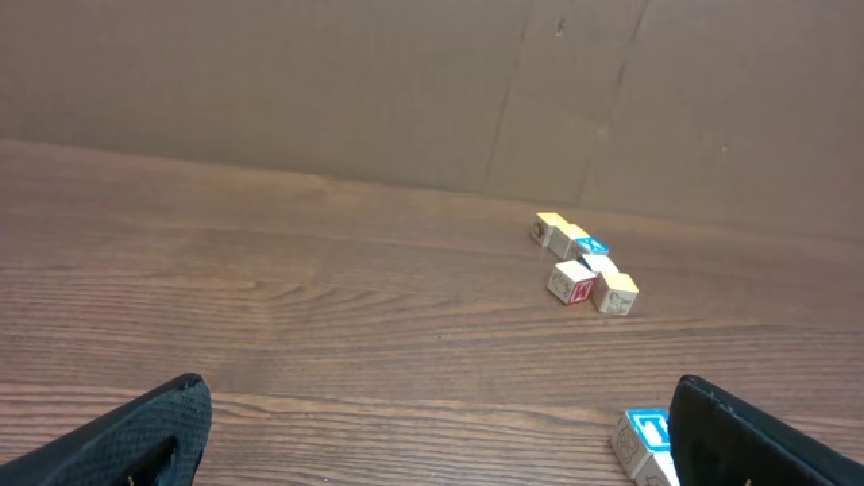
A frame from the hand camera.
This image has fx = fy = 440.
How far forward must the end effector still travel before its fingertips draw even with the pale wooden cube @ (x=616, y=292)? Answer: 11.2 in.
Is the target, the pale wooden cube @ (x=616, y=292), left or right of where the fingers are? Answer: Right.
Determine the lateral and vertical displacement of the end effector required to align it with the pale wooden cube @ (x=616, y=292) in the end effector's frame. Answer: Right by 6.9 in / down by 6.0 in.
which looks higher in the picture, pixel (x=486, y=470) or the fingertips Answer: The fingertips.
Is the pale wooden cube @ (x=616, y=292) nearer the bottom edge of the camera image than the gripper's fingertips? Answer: No.
